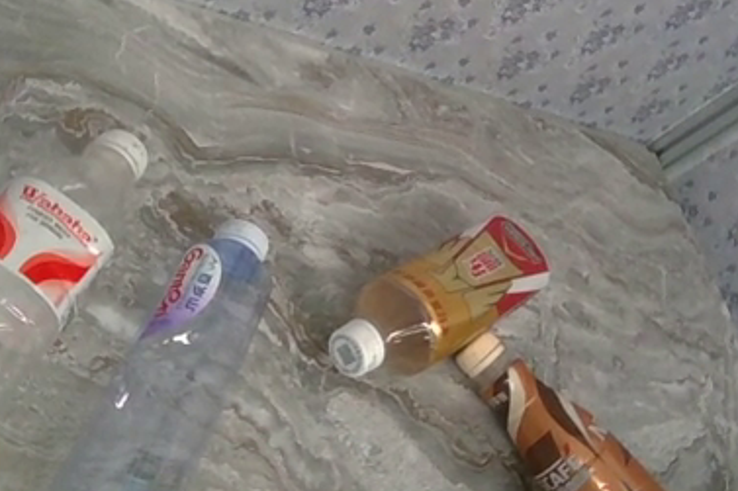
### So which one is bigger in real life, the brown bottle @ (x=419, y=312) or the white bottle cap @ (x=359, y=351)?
The brown bottle

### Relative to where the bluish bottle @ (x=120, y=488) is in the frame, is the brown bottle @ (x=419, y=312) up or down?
Up

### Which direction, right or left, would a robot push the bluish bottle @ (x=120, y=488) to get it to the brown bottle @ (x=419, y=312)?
Right

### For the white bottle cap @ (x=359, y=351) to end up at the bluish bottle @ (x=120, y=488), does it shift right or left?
Left

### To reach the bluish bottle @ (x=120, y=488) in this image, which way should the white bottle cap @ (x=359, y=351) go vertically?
Down

